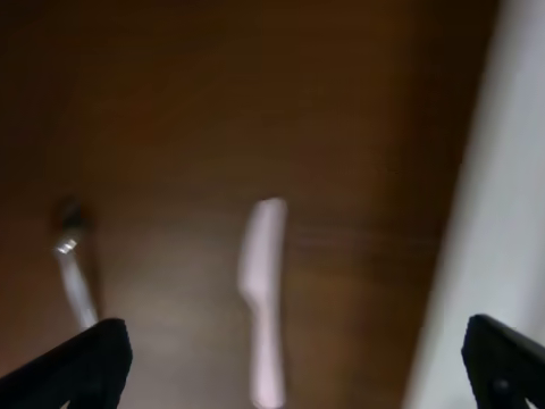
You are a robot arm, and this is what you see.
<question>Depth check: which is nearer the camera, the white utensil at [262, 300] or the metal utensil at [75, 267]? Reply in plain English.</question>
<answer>When the white utensil at [262, 300] and the metal utensil at [75, 267] are compared by distance to the camera, the closer is the white utensil.</answer>
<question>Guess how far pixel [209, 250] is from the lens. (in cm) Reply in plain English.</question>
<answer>The scene depth at pixel [209, 250] is 27.1 cm.</answer>
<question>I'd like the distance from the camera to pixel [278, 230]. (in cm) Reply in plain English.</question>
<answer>The distance from the camera to pixel [278, 230] is 24.9 cm.</answer>
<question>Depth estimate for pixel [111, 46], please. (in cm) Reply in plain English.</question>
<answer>Judging by eye, pixel [111, 46] is 24.8 cm from the camera.</answer>
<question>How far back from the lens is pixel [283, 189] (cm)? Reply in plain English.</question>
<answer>Pixel [283, 189] is at a depth of 24.0 cm.</answer>
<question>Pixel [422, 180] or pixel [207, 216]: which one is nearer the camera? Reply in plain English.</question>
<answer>Comparing how far pixel [422, 180] and pixel [207, 216] are from the camera, the nearer is pixel [422, 180].</answer>
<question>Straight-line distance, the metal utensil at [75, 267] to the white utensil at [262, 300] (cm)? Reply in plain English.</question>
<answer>In the real scene, the metal utensil at [75, 267] and the white utensil at [262, 300] are separated by 16.5 cm, point to point.</answer>
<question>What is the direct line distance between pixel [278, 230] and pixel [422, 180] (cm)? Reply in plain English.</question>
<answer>A string stretched from pixel [278, 230] to pixel [422, 180] would measure 9.8 cm.</answer>
